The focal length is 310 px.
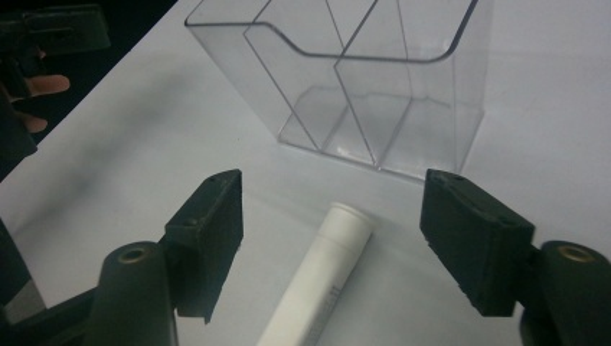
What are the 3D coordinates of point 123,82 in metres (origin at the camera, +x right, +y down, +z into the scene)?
(-0.235, -0.116, 0.403)

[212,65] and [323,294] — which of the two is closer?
[323,294]

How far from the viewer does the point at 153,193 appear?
0.26m

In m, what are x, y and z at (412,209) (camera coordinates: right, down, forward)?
(0.057, 0.020, 0.165)

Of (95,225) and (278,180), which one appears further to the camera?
(95,225)

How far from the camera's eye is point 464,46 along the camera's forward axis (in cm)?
10.6

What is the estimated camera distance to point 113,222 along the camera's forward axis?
0.26 metres

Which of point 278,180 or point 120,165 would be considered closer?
point 278,180

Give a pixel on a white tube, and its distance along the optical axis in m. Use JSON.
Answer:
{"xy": [316, 289], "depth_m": 0.148}

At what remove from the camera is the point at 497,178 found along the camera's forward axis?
156mm

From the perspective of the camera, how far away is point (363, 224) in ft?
0.52

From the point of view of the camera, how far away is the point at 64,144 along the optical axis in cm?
37.8

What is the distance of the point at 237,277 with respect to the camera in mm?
187

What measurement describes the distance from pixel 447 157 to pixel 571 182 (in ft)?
0.18

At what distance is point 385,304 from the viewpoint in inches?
5.80

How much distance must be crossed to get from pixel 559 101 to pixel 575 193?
5.4 cm

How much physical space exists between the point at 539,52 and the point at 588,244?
0.12 metres

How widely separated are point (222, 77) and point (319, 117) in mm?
186
